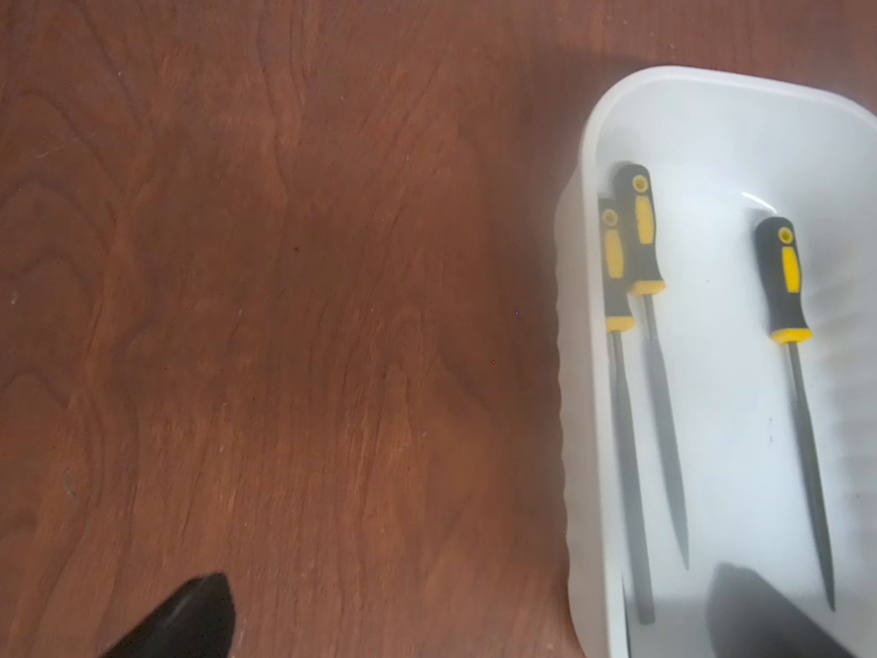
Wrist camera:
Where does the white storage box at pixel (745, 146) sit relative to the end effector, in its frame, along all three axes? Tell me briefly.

It's 6 inches right, 1 inch up and 8 inches forward.

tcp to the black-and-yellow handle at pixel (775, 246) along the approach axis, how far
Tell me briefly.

Roughly 7 inches ahead of the tips.

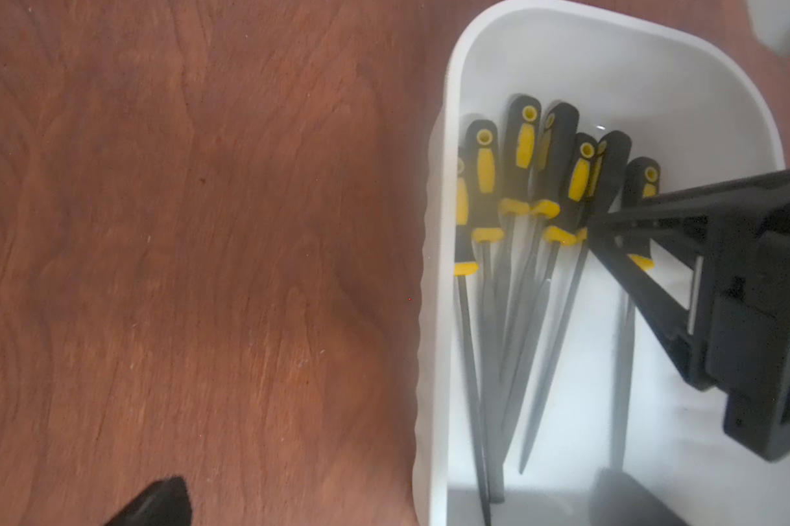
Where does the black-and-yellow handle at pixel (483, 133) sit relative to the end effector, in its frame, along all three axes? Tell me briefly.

It's 2 inches right, 1 inch up and 7 inches forward.

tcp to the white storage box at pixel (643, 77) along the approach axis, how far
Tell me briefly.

Roughly 7 inches ahead of the tips.

